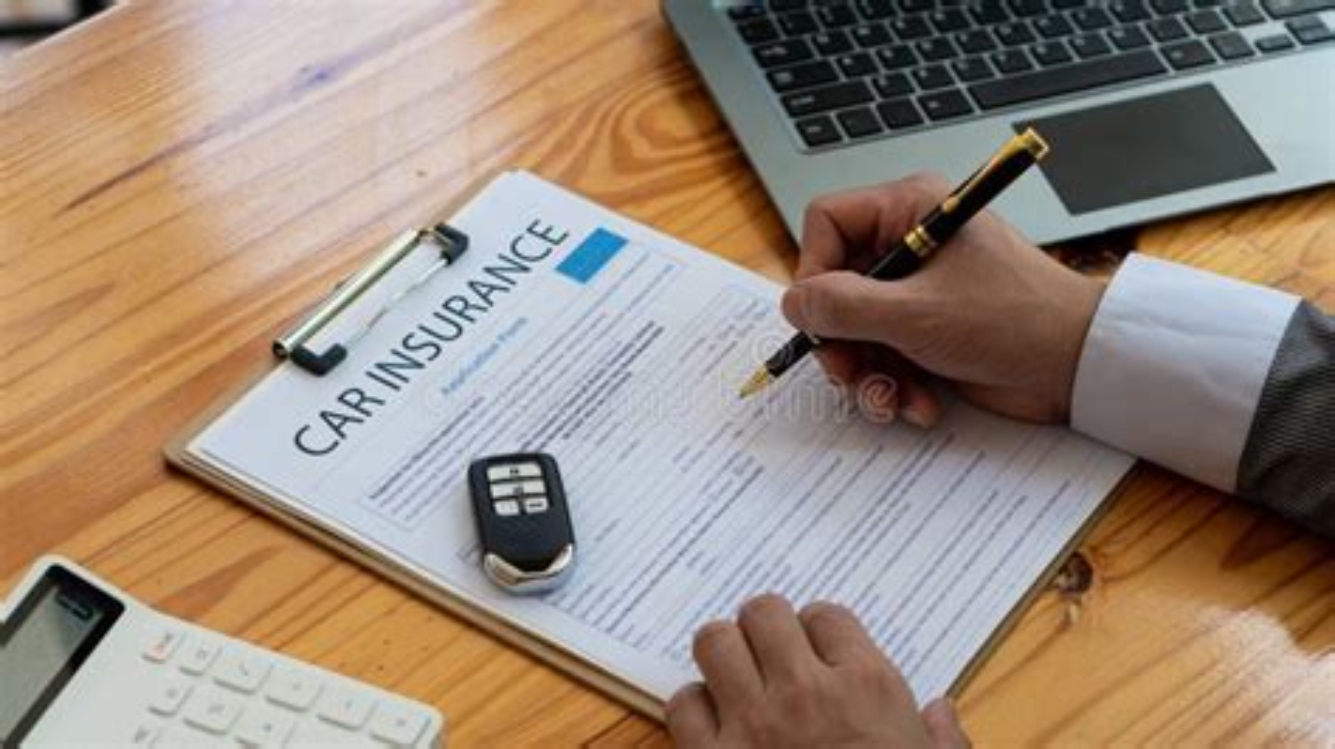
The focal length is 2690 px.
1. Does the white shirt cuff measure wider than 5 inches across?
no
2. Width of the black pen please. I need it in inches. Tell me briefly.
To grasp the black pen, the gripper must open about 0.4 inches.
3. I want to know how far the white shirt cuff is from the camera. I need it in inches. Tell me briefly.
The range from the camera to the white shirt cuff is 39.4 inches.
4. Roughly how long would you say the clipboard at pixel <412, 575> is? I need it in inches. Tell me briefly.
The estimate for the length of the clipboard at pixel <412, 575> is 11.4 inches.
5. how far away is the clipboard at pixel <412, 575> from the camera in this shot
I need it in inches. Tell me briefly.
Measured from the camera, the clipboard at pixel <412, 575> is 37.3 inches away.
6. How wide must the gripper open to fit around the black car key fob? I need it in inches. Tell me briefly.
The real width of the black car key fob is roughly 1.3 inches.
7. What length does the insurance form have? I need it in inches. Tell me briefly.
The length of the insurance form is about 11.7 inches.
